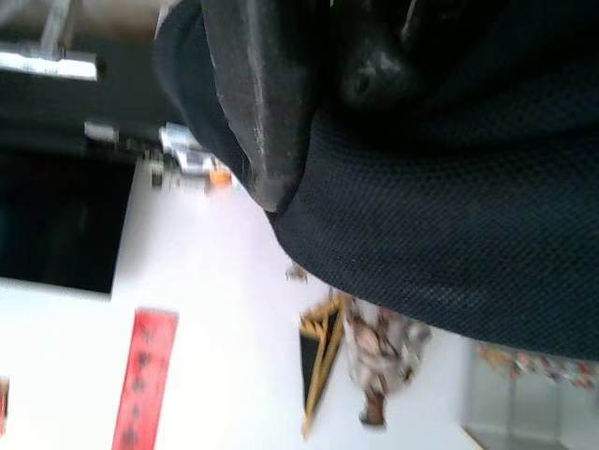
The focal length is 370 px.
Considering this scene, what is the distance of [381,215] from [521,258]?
2.5 centimetres

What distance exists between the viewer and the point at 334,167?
0.208 feet

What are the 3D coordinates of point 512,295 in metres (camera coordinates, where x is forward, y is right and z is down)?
(0.065, 0.037, 0.011)

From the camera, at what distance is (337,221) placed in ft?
0.225

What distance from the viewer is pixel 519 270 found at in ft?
0.206

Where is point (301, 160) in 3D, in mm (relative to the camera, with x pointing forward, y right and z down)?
(71, 0, -14)

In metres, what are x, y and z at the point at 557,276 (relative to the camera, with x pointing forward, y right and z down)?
(0.061, 0.042, 0.007)

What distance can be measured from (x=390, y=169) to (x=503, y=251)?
2.5 centimetres

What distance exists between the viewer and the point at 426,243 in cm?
6.2

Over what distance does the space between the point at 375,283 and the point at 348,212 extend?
0.017 m

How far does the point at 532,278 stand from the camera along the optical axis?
0.062 m

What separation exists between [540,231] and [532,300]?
0.042 feet

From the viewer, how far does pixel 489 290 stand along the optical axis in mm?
67

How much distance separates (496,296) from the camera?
6.6cm

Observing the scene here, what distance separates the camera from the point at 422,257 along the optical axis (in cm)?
6.4

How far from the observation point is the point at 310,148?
0.067 metres
